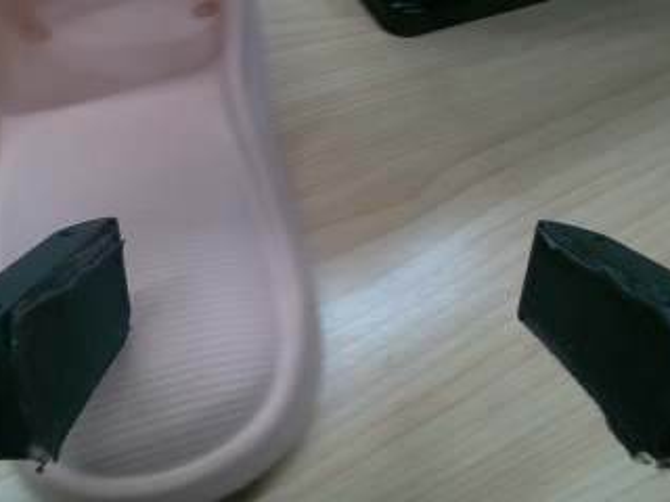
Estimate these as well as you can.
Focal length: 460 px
Tell me how much more distant the surface at [643, 59] is than the surface at [327, 206]. Answer in meters.
Answer: It's 0.065 m deeper.
Tell me how much more distant the bare wooden table at [480, 157] is than the surface at [9, 149]. Answer in meters.
Answer: It's 0.048 m deeper.
Tell me how much more distant the surface at [394, 480] is than the surface at [572, 310]. Answer in meters.
Answer: It's 0.040 m deeper.
Tell me how much more distant the surface at [572, 111] is than the surface at [26, 151]. Answer in meters.
Answer: It's 0.068 m deeper.
Please compute the straight-line distance between the surface at [9, 149] and the surface at [394, 480]. Answer in meters.
Answer: The distance is about 0.156 m.
